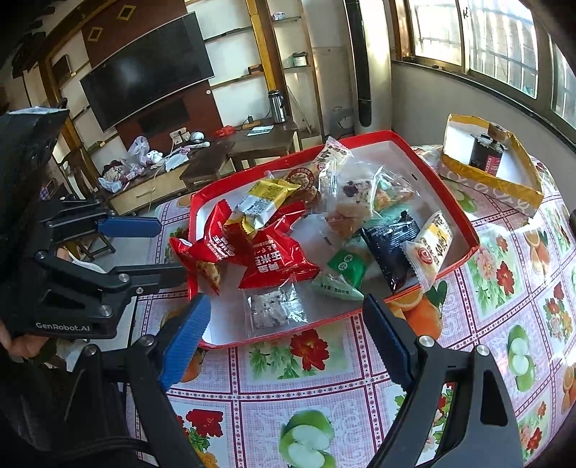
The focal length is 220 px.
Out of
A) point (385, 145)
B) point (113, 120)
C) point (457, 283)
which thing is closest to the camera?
point (457, 283)

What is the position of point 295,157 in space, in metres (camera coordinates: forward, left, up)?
(0.277, -0.013, 0.103)

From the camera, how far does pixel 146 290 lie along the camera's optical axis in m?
0.113

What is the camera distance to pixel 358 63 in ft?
4.153

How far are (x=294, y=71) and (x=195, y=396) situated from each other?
2.123 m

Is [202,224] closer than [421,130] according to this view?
Yes

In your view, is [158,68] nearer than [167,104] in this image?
Yes

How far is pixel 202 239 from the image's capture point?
198mm

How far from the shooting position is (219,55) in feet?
4.438

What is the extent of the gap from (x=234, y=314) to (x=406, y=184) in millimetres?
236

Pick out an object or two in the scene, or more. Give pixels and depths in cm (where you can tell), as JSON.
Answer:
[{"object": "yellow packet", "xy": [263, 198], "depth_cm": 20.8}, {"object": "red tray", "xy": [472, 234], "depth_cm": 16.2}, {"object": "dark jar", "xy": [486, 155]}, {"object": "fruit-print tablecloth", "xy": [324, 396], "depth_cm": 15.5}, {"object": "dark packet", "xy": [392, 241], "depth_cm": 17.0}, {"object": "yellow-rimmed box", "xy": [518, 180]}]

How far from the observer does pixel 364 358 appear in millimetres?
167

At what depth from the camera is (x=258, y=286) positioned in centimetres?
20.1

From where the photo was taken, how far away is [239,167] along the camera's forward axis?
4.141ft

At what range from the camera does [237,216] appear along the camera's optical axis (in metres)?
0.210

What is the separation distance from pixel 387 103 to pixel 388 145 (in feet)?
5.607

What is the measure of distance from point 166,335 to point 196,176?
3.932 feet

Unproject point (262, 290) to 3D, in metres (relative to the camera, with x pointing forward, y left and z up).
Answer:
(0.199, 0.021, -0.049)
